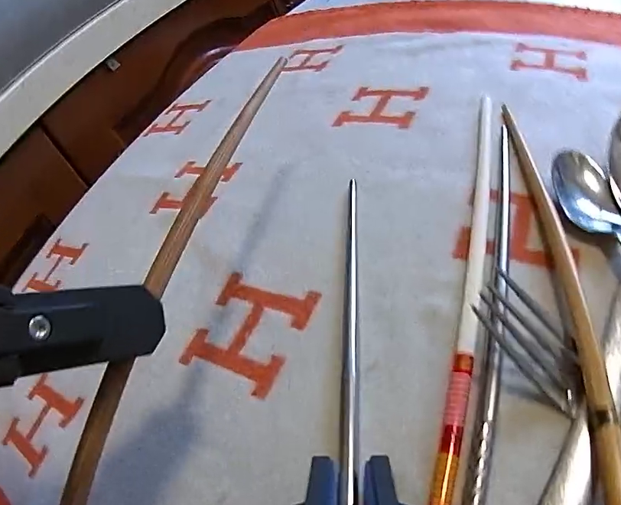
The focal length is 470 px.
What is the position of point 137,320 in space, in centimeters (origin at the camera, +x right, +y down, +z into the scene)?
(-4.4, 1.6, 11.1)

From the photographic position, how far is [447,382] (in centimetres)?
13.1

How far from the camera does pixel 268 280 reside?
187 mm

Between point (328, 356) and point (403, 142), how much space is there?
11.8cm

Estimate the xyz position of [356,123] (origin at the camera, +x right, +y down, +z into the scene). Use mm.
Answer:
(24, -71, 248)

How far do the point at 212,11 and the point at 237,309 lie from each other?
17.61 inches

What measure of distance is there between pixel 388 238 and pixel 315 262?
30mm

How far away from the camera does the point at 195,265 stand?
212mm

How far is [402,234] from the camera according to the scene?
0.179m

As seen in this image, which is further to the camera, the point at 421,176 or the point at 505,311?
the point at 421,176

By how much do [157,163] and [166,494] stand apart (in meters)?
0.227

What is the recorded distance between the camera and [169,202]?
0.261m

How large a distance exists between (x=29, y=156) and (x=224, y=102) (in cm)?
18.2

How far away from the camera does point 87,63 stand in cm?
36.8

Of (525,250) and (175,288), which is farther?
(175,288)

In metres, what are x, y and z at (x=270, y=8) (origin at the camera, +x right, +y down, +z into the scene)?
(-0.059, -0.336, 0.573)

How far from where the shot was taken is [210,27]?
1.635 feet

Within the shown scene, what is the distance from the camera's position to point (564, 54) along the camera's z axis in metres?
0.241

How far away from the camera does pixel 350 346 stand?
15.0cm

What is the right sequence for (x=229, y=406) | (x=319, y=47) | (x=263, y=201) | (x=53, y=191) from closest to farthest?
(x=229, y=406) < (x=263, y=201) < (x=319, y=47) < (x=53, y=191)

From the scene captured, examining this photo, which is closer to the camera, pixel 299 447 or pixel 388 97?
pixel 299 447

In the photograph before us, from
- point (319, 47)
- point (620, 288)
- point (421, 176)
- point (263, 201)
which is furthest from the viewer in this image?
point (319, 47)

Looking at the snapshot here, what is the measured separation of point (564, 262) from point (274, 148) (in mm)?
170
